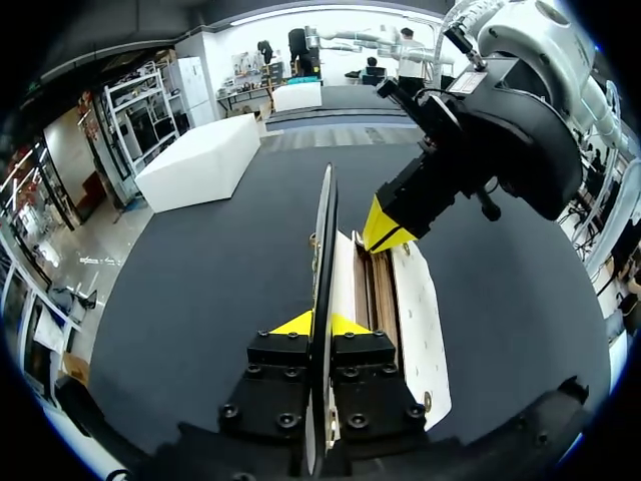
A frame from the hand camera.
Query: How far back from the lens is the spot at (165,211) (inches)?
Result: I'd say 21.4 in.
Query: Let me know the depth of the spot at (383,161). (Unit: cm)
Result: 59.3 cm.
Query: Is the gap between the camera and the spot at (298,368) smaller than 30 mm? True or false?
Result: False
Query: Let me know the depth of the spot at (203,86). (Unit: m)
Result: Somewhere near 3.356 m.
